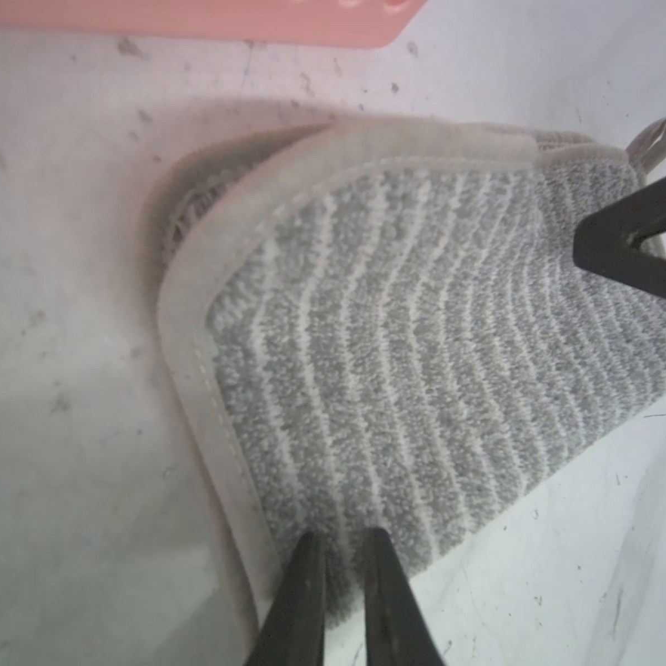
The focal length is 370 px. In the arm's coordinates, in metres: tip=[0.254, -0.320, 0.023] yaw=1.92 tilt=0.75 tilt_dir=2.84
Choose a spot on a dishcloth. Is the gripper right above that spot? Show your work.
Dishcloth: at (414, 345)
Going straight down, the gripper lands at: (326, 544)
Gap right in the picture ≈ 0.023 m
Gap up in the picture ≈ 0.048 m
Picture right, in the arm's axes = (cos(yaw), sin(yaw)) = (cos(1.92), sin(1.92)) = (-0.342, 0.940)
Picture up, in the arm's axes = (-sin(yaw), cos(yaw)) = (-0.940, -0.342)
Move = gap right * picture right + gap up * picture up = 0.023 * (-0.342, 0.940) + 0.048 * (-0.940, -0.342) = (-0.053, 0.005) m
Target = tip + move = (0.254, -0.320) + (-0.053, 0.005) = (0.201, -0.315) m
Length of the move = sqrt((-0.053)^2 + 0.005^2) = 0.053 m
Lined up (within 0.02 m)? 0.053 >= 0.02, so no
